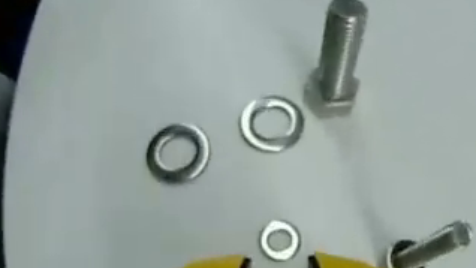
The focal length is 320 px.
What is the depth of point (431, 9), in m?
0.243
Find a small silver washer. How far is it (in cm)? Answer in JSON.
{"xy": [264, 104], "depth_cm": 18.6}
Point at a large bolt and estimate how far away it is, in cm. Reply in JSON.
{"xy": [334, 84], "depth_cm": 16.8}
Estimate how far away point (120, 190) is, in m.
0.156
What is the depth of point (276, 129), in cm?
17.7
